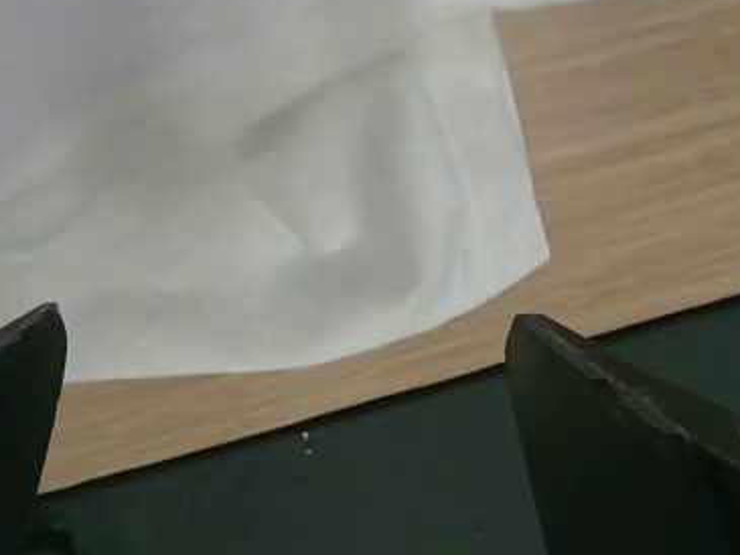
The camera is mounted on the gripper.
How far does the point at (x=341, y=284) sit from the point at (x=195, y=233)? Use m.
Around 0.048 m, point to point.
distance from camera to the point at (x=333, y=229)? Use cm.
That's 23.7 cm.
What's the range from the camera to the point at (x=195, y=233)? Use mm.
I'd estimate 227 mm.
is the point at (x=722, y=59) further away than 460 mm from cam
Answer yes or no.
No.
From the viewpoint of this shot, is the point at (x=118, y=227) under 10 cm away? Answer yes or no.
No.
